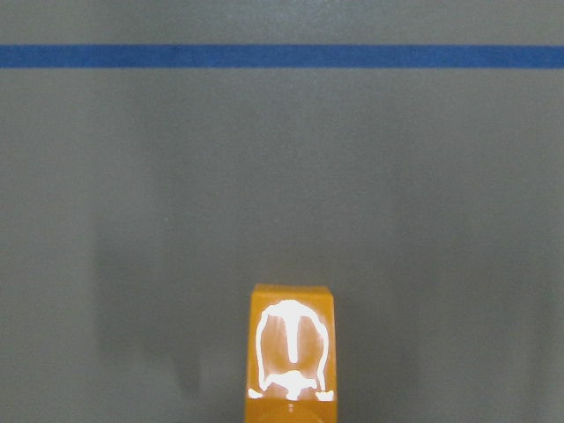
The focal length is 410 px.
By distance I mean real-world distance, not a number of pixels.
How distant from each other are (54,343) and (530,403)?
0.671 ft

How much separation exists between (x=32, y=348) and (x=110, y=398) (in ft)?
0.129

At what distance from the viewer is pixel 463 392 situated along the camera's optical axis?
0.173 m

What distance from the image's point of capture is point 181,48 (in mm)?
173

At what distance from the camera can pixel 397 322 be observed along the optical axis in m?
0.173

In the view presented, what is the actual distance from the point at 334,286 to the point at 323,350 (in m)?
0.036

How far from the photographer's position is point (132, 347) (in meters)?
0.172

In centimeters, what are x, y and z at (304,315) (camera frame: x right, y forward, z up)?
(0.8, 14.7, -3.8)

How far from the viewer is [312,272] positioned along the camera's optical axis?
173 mm

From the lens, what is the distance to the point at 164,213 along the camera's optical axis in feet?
0.567

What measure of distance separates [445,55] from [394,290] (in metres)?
0.102

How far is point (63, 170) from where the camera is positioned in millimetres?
173

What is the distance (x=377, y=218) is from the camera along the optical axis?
173 mm

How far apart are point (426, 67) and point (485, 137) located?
0.039 m

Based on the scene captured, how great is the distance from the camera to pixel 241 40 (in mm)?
174

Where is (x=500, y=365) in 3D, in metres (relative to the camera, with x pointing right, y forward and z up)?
(0.092, 0.173, -0.066)

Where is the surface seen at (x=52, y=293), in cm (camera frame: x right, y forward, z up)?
(-9.8, 17.2, -3.5)

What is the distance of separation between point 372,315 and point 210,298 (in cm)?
6.9
